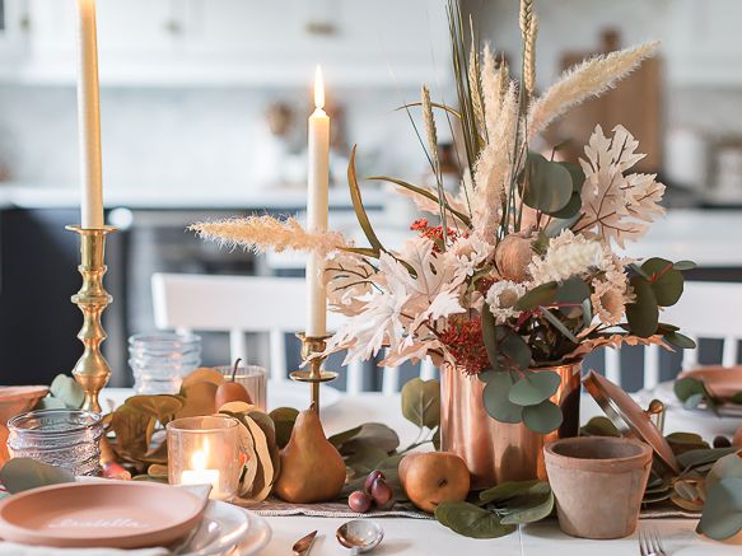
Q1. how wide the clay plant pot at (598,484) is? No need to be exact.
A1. about 0.1 metres

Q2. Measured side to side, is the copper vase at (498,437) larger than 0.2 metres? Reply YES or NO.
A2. NO

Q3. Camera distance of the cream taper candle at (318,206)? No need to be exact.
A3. about 1.7 metres

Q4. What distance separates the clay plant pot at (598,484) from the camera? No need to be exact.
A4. about 1.5 metres

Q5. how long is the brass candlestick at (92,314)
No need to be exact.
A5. about 0.2 metres

